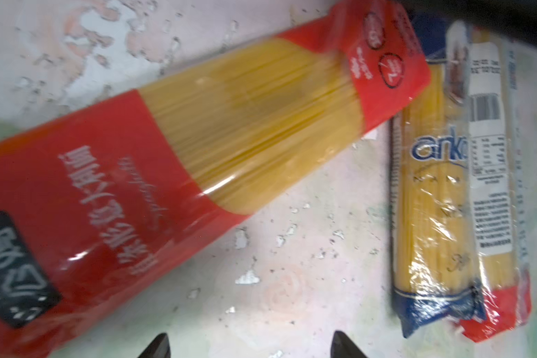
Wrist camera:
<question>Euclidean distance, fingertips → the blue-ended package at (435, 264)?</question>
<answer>154 mm</answer>
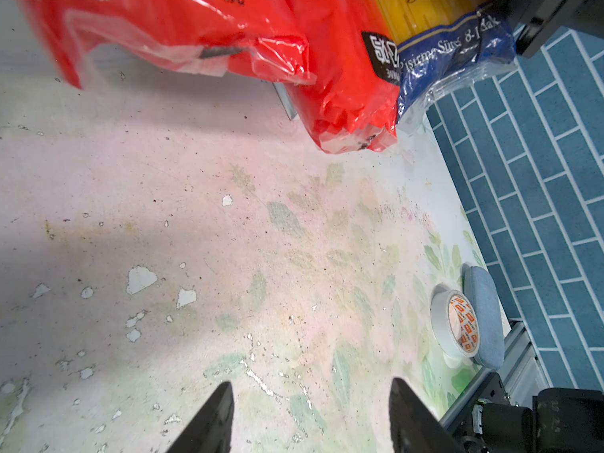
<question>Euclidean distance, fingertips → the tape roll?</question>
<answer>384 mm</answer>
